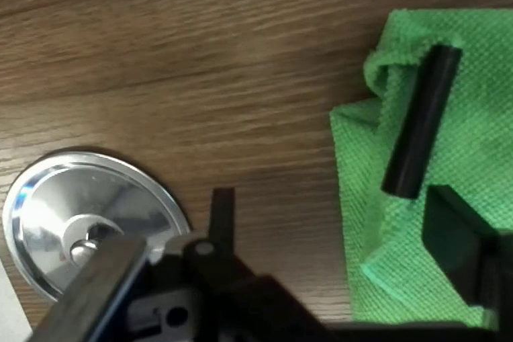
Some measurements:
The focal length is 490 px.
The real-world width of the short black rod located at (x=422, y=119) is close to 0.5 inches.
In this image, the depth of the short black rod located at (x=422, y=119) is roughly 6.7 inches.
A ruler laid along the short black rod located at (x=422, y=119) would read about 2.1 inches.
